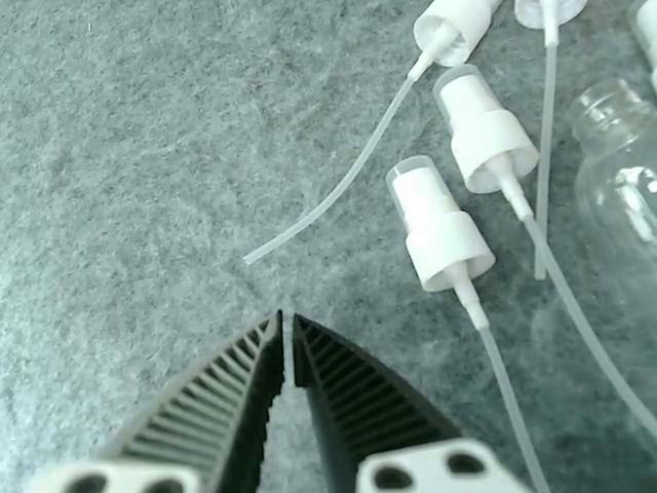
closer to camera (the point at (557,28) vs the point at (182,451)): The point at (182,451).
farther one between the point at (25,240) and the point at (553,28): The point at (25,240).
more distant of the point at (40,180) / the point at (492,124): The point at (40,180).
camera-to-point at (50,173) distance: 22 centimeters.
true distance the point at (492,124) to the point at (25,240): 21 centimeters.
